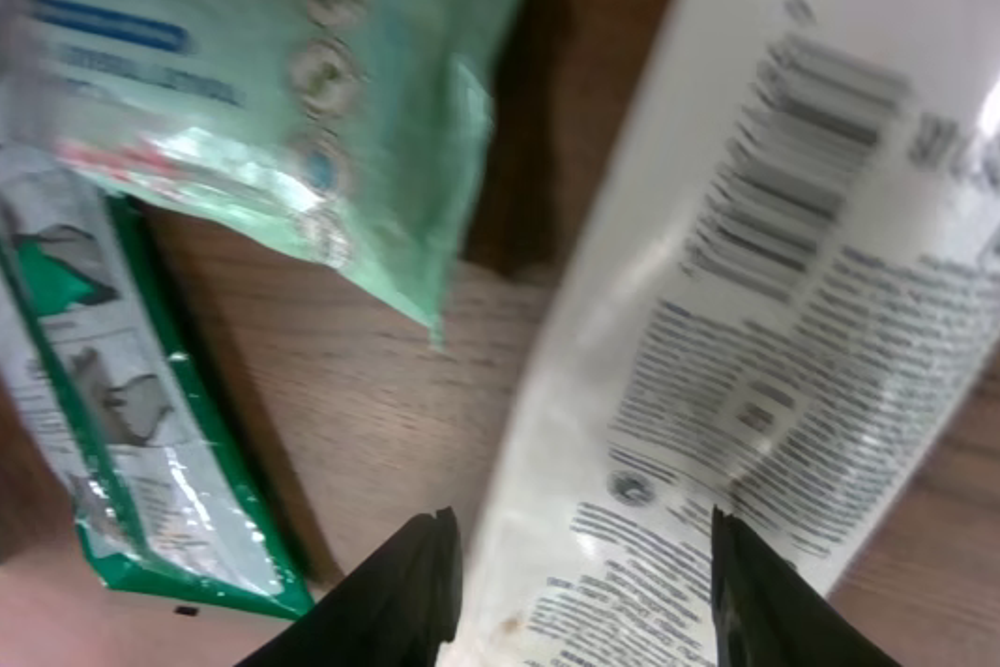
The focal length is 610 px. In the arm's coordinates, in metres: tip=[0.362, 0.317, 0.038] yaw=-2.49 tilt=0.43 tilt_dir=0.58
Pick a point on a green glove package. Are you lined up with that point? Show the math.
Green glove package: pixel (279, 111)
Going straight down, the gripper lands at: (600, 505)
Offset right in the picture ≈ -0.065 m
Offset up in the picture ≈ 0.063 m
Picture right, in the arm's axes = (cos(yaw), sin(yaw)) = (cos(-2.49), sin(-2.49)) = (-0.795, -0.606)
Picture up, in the arm's axes = (-sin(yaw), cos(yaw)) = (0.606, -0.795)
Move = offset right × picture right + offset up × picture up = -0.065 × (-0.795, -0.606) + 0.063 × (0.606, -0.795) = (0.090, -0.011) m
Target = tip + move = (0.362, 0.317) + (0.090, -0.011) = (0.452, 0.306) m
Distance to move = √(0.090² + (-0.011)²) = 0.091 m
Lined up (within 0.02 m)? 0.091 ≥ 0.02, so no
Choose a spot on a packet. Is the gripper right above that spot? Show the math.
Packet: pixel (873, 148)
Going straight down, the gripper lands at: (600, 505)
Offset right in the picture ≈ 0.032 m
Offset up in the picture ≈ 0.062 m
Picture right, in the arm's axes = (cos(yaw), sin(yaw)) = (cos(-2.49), sin(-2.49)) = (-0.795, -0.606)
Picture up, in the arm's axes = (-sin(yaw), cos(yaw)) = (0.606, -0.795)
Move = offset right × picture right + offset up × picture up = 0.032 × (-0.795, -0.606) + 0.062 × (0.606, -0.795) = (0.012, -0.069) m
Target = tip + move = (0.362, 0.317) + (0.012, -0.069) = (0.374, 0.248) m
Distance to move = √(0.012² + (-0.069)²) = 0.070 m
Lined up (within 0.02 m)? 0.070 ≥ 0.02, so no
